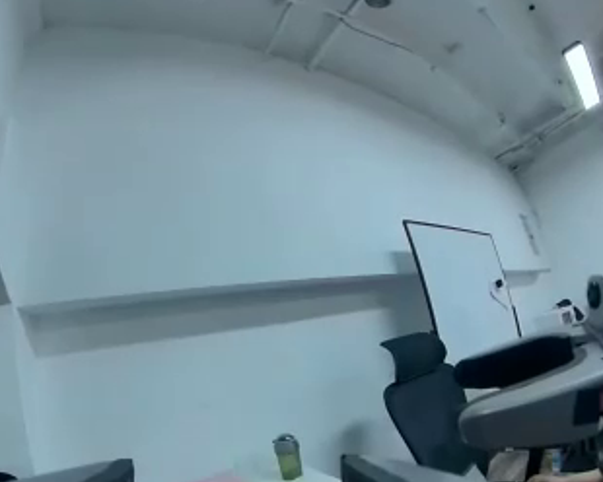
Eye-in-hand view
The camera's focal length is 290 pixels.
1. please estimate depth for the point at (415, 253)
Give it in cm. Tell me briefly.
Measured from the camera, the point at (415, 253) is 151.9cm away.
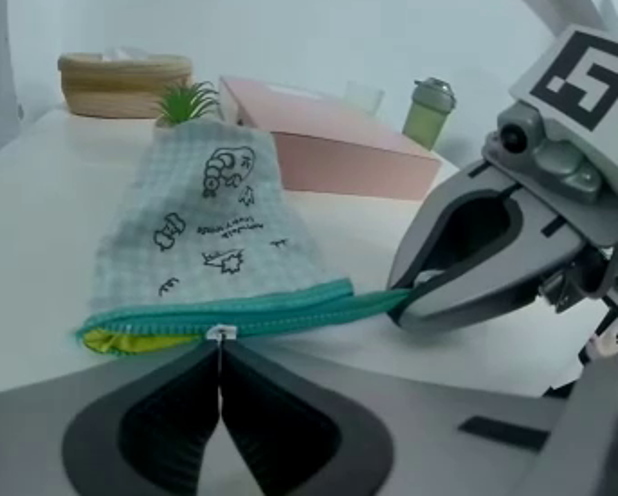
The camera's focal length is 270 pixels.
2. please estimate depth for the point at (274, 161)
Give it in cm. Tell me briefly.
Measured from the camera, the point at (274, 161) is 21.4cm away.
